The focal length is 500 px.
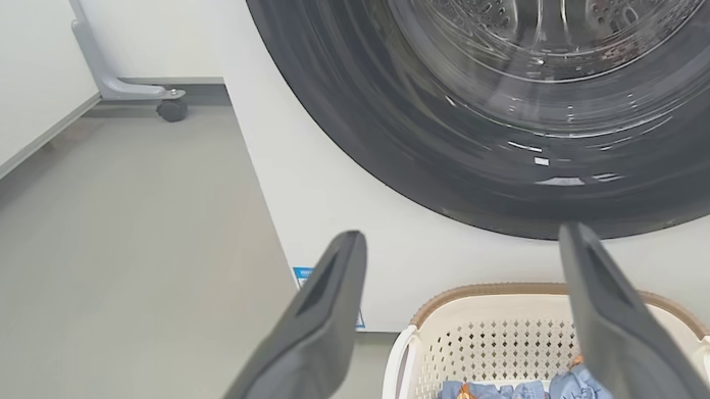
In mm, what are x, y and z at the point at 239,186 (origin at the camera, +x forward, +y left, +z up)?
(974, 205, 25)

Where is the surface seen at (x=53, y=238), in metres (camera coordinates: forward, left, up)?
(0.927, 0.490, -0.063)

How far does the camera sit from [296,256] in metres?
0.578

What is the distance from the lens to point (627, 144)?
1.249ft

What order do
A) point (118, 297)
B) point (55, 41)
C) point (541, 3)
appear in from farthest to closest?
point (55, 41) > point (118, 297) > point (541, 3)

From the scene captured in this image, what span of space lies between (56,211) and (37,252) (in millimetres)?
105

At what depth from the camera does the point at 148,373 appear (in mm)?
680

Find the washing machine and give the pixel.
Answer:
(330,220)

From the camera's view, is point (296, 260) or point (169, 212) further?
point (169, 212)

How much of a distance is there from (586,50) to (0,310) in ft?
2.795

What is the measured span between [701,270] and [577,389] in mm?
177

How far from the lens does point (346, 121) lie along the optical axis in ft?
1.387

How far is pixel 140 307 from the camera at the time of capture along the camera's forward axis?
2.528 ft

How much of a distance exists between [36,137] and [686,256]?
1.125 m

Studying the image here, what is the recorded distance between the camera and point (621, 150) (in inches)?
15.07

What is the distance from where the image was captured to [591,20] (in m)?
0.396

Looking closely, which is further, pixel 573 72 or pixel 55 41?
pixel 55 41

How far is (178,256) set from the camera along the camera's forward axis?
0.843m
